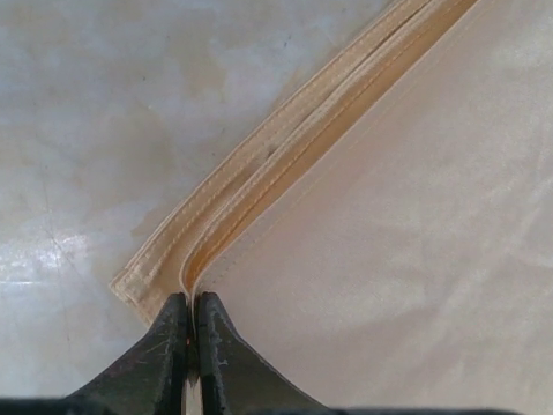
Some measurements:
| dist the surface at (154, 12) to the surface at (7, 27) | 1.9 inches. |
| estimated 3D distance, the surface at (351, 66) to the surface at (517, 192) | 3.3 inches. |
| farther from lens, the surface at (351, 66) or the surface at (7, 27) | The surface at (351, 66). |
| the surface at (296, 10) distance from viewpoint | 7.4 inches. |
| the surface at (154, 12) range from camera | 6.8 inches. |
